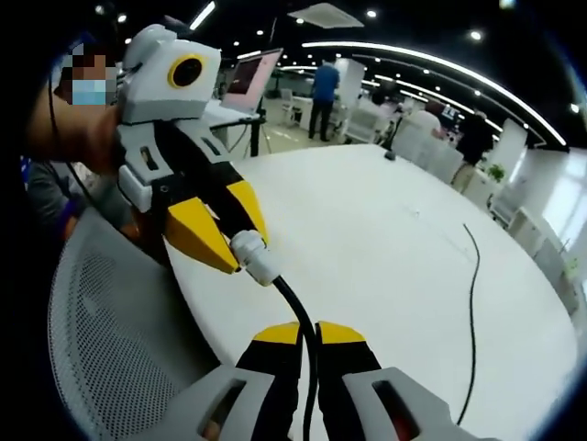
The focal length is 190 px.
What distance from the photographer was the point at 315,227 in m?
0.392

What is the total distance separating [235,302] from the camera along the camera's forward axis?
244 mm

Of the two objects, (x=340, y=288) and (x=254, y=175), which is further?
(x=254, y=175)

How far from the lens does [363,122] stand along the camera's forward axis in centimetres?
229.9

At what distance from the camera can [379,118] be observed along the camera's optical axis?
7.090ft

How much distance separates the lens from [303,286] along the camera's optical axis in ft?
0.932

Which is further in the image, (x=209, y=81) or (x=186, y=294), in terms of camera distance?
(x=186, y=294)

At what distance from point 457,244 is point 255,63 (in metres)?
0.877

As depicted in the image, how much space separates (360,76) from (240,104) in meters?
5.469

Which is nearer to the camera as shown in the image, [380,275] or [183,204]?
[183,204]

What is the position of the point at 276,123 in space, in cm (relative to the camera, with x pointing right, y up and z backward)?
(-61.6, 247.6, -411.8)

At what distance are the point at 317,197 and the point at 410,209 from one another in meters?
0.294

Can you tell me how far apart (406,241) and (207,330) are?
426 mm

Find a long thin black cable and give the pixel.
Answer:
(292, 298)

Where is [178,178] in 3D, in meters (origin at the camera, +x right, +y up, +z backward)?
(-0.075, 0.030, -0.098)

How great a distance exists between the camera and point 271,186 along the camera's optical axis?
49.2 cm

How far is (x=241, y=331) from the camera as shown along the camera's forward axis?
21.5 cm

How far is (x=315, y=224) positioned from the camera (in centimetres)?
39.8
